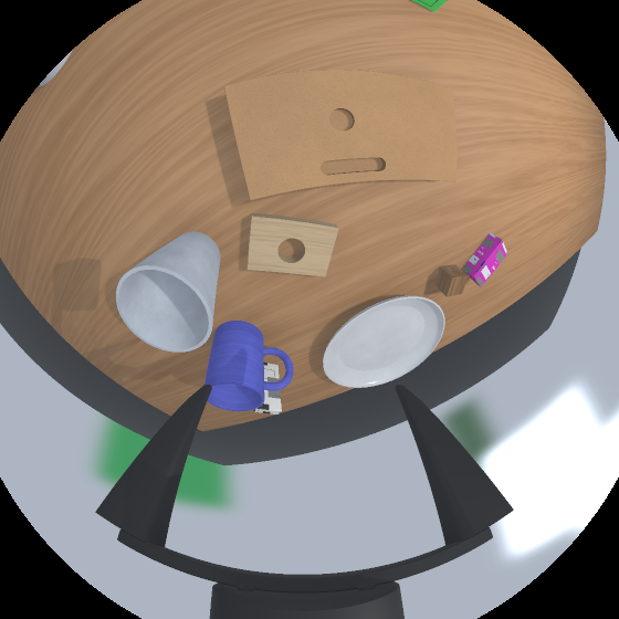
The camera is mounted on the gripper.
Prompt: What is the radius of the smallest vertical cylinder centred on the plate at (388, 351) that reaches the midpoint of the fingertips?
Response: 0.21 meters

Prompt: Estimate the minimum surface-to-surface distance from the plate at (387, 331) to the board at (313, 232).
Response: 0.07 meters

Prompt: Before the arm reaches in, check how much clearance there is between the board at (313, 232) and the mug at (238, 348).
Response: 0.08 meters

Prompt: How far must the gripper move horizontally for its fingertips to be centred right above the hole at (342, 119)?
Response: 0.15 meters

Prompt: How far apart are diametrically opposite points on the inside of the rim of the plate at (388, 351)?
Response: 0.21 meters

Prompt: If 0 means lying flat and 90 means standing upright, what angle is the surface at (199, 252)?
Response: 83 deg

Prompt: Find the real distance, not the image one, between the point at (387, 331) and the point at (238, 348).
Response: 0.22 meters

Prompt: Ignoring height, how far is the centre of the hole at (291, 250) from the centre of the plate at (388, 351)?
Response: 0.22 meters

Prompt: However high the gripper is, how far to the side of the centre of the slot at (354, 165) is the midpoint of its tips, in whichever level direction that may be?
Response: 0.12 meters

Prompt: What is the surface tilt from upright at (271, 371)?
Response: 0 deg

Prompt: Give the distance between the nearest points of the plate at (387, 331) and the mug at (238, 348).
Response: 0.05 meters

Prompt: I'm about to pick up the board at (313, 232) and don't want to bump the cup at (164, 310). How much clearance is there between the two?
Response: 0.03 meters

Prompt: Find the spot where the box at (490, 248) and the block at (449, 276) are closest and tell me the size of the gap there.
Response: 0.02 meters

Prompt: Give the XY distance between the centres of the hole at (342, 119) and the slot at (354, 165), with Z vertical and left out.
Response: 0.04 meters

